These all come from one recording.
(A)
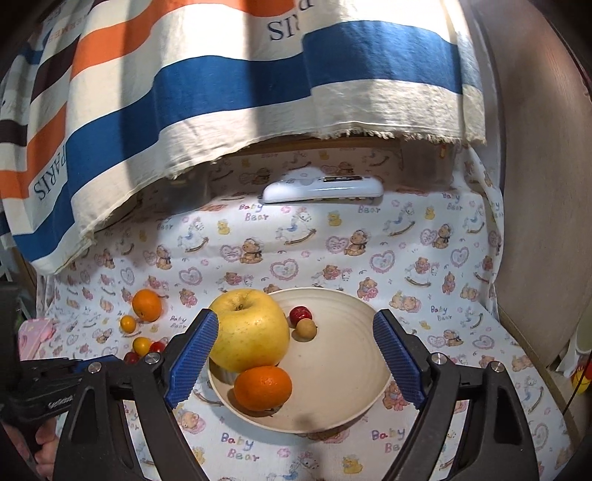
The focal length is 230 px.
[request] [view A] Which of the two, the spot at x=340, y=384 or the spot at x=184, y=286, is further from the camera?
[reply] The spot at x=184, y=286
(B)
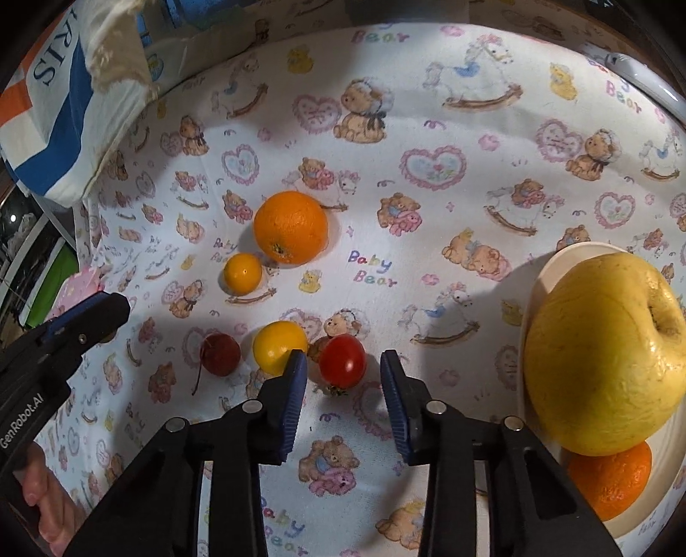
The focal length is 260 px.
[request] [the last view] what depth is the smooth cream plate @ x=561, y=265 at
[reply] 4.7 inches
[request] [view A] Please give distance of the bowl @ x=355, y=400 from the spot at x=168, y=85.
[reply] 13.3 inches
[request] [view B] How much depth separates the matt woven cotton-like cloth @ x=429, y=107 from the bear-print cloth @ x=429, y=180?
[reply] 1.4 inches
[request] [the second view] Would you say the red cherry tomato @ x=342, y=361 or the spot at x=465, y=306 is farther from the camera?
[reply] The spot at x=465, y=306
